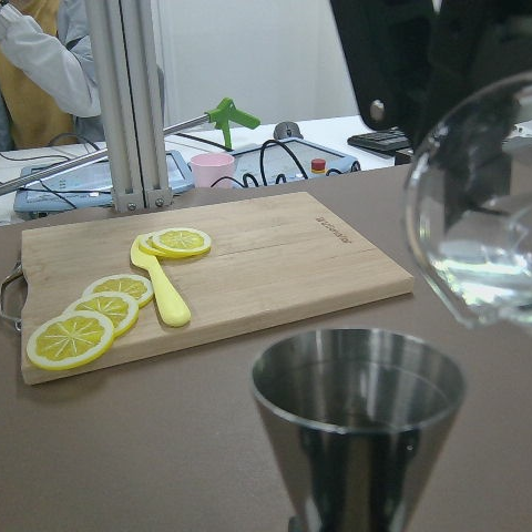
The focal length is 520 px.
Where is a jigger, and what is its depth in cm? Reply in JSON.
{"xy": [357, 403], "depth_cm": 13.1}
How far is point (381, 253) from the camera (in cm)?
52.0
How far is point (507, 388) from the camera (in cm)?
37.5
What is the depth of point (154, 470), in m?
0.304
